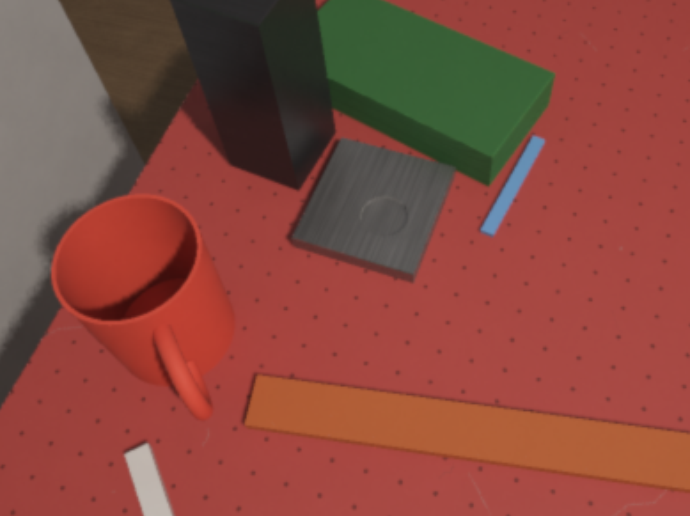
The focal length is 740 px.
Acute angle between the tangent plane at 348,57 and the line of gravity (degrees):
90
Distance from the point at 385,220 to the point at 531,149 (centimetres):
11.5
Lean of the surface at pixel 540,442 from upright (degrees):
90
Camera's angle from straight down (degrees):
30
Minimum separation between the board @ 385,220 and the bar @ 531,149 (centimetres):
2.8
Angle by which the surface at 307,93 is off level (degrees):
90
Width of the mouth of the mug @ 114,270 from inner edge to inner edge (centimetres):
7.2
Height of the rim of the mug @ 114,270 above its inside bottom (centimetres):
8.8
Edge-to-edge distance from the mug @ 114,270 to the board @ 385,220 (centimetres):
5.2
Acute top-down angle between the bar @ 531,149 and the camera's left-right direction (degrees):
60
